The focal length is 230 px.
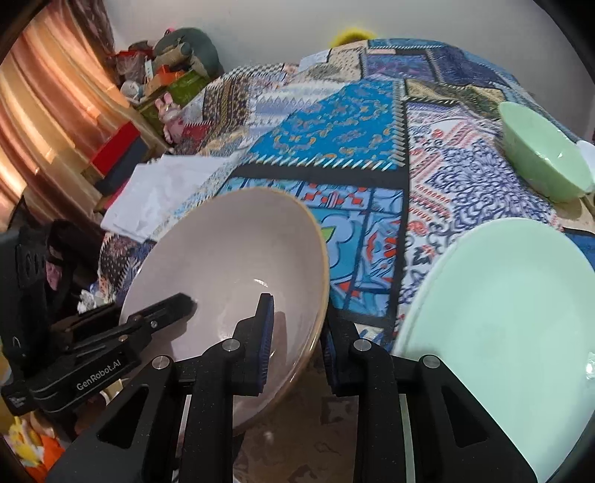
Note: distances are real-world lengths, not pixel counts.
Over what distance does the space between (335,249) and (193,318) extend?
0.389ft

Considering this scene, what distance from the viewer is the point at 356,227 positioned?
17.0 centimetres

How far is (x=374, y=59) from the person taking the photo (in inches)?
17.71

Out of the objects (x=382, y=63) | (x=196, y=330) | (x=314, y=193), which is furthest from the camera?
(x=382, y=63)

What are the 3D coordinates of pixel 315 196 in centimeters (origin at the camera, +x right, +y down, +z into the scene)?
(2.2, -4.5, 20.2)

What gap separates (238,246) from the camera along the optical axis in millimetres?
161

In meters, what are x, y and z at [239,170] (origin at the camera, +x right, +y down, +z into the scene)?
(-0.061, -0.091, 0.257)

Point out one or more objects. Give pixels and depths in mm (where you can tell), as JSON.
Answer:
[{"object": "mint green bowl", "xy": [543, 163]}, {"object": "wide pale pink bowl", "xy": [231, 253], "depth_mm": 163}, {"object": "white folded cloth", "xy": [160, 193], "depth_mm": 545}, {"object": "mint green plate", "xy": [501, 316]}]

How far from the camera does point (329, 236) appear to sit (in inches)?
6.83

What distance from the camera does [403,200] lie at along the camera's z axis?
0.554 feet

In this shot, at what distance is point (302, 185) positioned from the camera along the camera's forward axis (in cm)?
21.4

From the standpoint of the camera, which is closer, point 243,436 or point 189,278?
point 243,436

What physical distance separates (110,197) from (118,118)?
2.905ft

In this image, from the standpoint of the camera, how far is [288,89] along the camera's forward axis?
435mm

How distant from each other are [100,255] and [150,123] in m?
1.217

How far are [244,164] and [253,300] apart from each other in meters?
0.177

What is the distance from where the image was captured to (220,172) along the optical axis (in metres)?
0.375

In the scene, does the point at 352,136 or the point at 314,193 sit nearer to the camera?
the point at 314,193
